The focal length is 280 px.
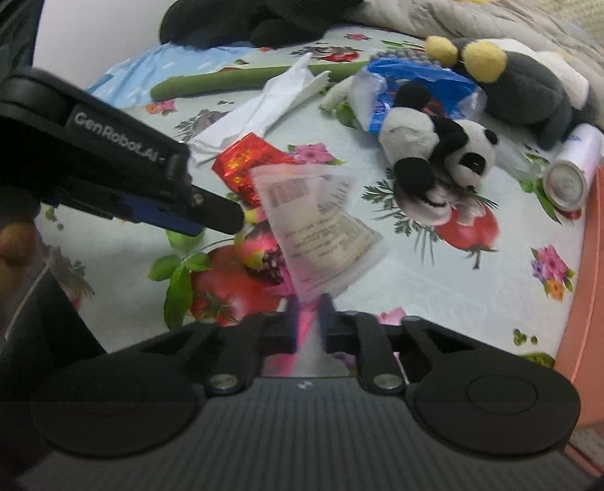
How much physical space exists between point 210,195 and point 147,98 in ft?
1.27

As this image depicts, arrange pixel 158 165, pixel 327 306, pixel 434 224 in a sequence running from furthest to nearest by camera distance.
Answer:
pixel 434 224, pixel 327 306, pixel 158 165

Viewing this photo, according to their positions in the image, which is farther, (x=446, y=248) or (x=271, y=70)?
(x=271, y=70)

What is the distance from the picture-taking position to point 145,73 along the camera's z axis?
467mm

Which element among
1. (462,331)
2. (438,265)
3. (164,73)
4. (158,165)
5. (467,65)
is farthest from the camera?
(164,73)

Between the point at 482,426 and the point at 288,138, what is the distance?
286 mm

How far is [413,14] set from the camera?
462mm

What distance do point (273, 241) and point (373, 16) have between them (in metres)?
0.64

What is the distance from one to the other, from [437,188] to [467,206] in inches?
1.27

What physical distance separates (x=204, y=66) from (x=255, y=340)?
532 mm

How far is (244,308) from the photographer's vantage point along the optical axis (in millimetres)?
177

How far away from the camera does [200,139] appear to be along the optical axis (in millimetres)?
263

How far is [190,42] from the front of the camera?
0.53m

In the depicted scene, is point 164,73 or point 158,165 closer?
point 158,165

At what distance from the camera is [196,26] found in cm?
49.8

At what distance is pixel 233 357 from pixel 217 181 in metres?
0.21

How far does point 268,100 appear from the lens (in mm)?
301

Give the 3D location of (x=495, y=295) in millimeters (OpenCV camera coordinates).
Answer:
(138, 46, 169)

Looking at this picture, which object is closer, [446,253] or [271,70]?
[446,253]

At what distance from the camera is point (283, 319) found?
0.10 metres

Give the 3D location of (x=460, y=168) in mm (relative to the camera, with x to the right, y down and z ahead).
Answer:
(132, -56, 210)

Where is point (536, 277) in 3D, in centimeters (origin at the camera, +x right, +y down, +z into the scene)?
(19.1, 3.7, 17.3)

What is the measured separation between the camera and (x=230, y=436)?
39mm
